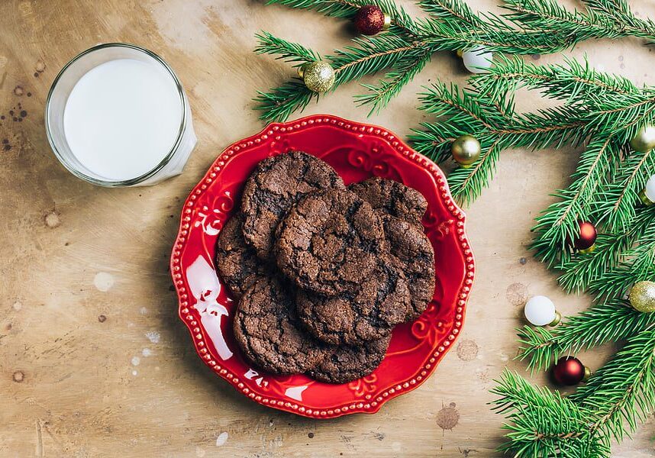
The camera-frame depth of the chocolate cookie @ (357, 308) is 53.2 cm.
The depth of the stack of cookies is 52.9 cm.
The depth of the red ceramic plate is 56.1 cm.
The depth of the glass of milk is 52.3 cm.
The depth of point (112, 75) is 53.2 cm.
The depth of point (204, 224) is 54.9 cm.
